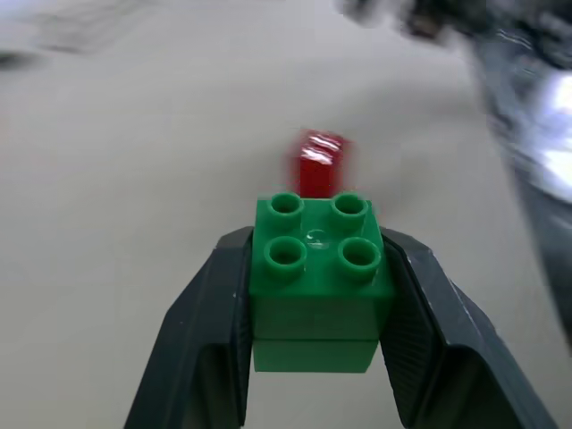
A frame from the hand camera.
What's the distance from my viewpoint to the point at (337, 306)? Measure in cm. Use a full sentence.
The estimated depth of the point at (337, 306) from the camera is 7.3 centimetres.
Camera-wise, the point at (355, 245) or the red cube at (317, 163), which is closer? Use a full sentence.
Looking at the point at (355, 245) and the red cube at (317, 163), the camera sits closer to the point at (355, 245).
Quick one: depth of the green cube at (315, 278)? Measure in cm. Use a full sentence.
From the lens, the green cube at (315, 278) is about 7.3 centimetres away.
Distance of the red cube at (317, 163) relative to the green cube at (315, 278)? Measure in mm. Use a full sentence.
The estimated distance from the red cube at (317, 163) to the green cube at (315, 278) is 154 millimetres.
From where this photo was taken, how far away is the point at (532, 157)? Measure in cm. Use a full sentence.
The point at (532, 157) appears at a camera distance of 28.3 centimetres.
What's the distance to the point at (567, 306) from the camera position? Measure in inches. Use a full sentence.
The distance from the camera to the point at (567, 306) is 7.2 inches.
